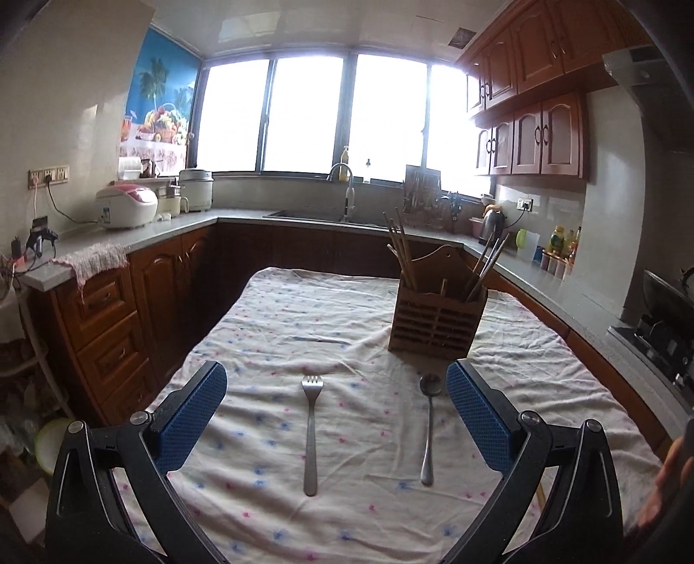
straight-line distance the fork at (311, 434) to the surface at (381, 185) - 1.842 metres
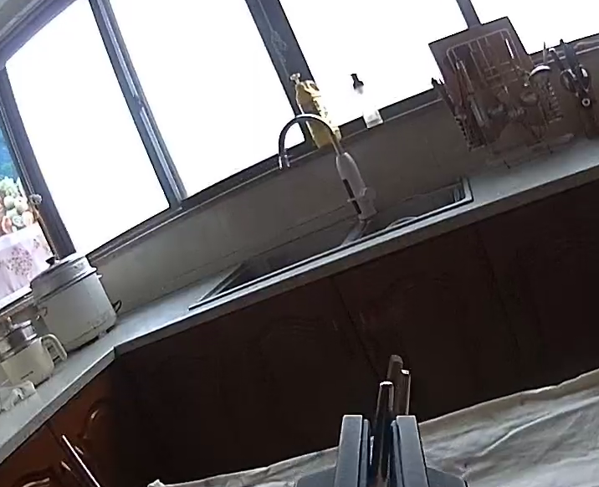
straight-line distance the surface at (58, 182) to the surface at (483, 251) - 2.014 metres
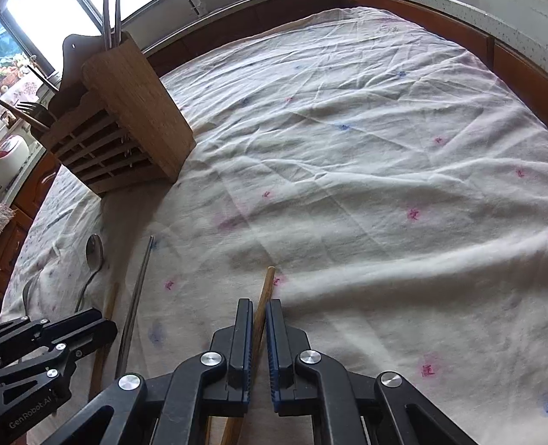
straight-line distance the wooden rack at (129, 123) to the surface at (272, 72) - 0.200 metres
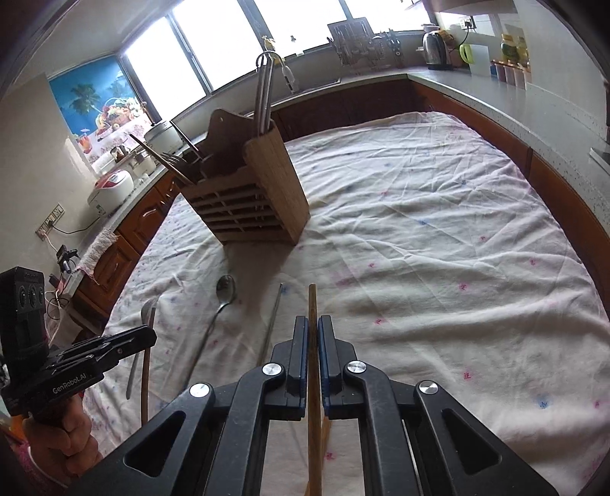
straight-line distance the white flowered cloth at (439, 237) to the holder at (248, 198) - 0.217 metres
